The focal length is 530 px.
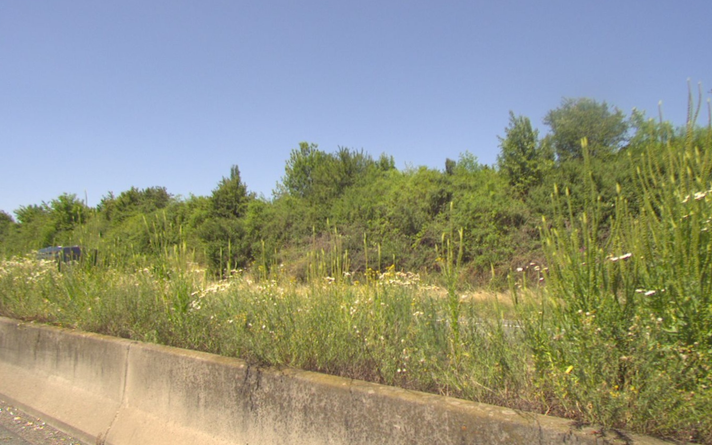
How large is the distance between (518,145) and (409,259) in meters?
9.13

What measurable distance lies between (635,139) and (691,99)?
3134cm

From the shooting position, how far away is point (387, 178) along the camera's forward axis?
38790mm

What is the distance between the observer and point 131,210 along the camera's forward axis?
184ft

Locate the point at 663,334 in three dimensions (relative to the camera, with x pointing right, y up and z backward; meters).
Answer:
(8.84, -3.14, -15.16)

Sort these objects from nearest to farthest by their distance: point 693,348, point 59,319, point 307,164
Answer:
point 59,319 → point 693,348 → point 307,164

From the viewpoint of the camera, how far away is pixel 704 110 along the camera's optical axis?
265 cm

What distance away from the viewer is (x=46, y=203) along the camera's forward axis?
73.1m

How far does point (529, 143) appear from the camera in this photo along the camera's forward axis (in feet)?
101

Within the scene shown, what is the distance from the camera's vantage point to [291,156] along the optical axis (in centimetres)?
5765

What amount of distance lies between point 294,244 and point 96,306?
34.0 metres

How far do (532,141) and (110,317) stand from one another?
29.6 m

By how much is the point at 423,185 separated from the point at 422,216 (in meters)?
3.40

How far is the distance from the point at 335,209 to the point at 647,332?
76.0 ft

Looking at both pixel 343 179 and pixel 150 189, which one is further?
pixel 150 189

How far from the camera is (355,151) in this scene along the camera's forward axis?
40.5m

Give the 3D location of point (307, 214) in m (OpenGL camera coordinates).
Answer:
(-3.56, 0.54, -38.62)

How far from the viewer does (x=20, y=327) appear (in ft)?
18.2

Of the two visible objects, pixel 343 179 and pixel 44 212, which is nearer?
pixel 343 179

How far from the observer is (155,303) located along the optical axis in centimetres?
432

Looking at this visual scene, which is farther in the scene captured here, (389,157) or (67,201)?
(67,201)

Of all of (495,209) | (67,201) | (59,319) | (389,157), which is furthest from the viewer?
(67,201)

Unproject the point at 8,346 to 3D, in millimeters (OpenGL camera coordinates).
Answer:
(-3959, -1367, -5866)
